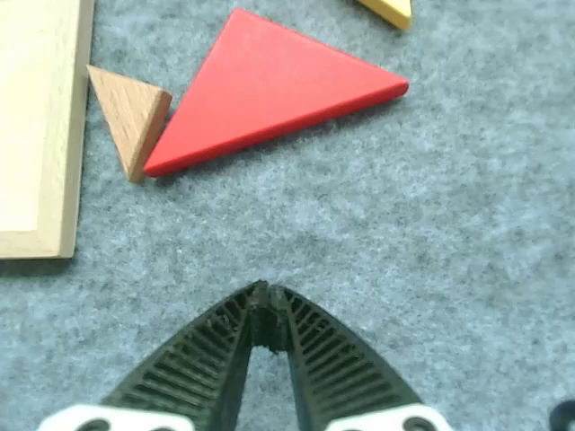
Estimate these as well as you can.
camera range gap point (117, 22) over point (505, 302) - 32 mm
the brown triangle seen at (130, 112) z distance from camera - 142 mm
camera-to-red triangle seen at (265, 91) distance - 137 mm
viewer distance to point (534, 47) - 140 mm
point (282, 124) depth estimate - 135 mm
